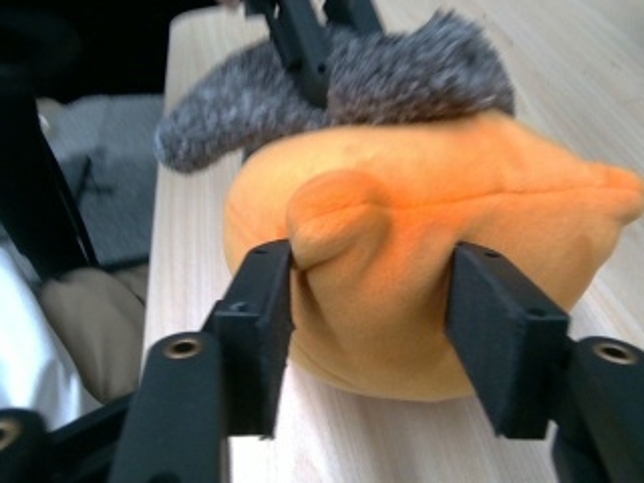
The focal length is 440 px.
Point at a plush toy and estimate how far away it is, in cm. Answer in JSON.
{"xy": [425, 232], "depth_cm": 10.2}
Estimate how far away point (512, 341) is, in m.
0.072
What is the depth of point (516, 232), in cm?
10.8
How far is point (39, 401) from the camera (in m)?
0.248
